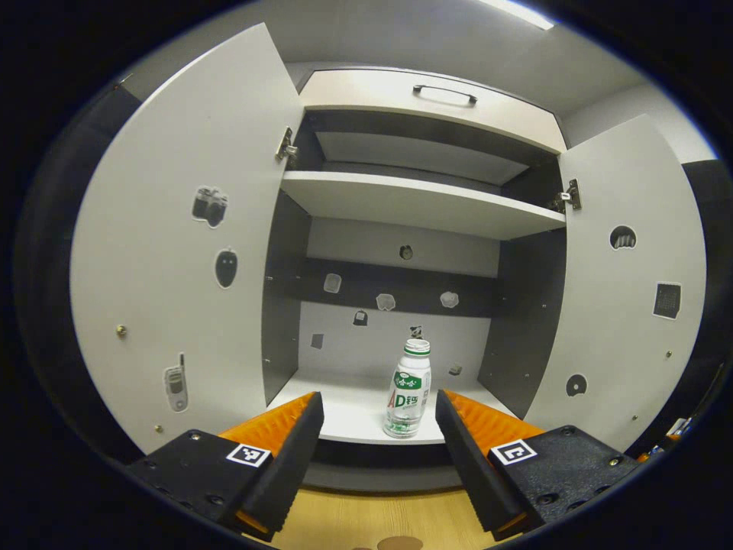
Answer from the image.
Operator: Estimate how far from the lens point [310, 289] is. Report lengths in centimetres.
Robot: ~31.5 cm
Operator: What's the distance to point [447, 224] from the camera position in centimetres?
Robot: ~28.1 cm
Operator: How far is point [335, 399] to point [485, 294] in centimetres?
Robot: ~25.6 cm
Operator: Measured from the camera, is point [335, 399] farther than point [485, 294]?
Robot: no
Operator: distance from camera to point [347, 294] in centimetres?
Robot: ~31.6 cm
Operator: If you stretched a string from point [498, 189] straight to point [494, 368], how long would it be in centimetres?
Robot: ~30.0 cm
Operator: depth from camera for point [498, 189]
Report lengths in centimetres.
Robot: ~31.9 cm
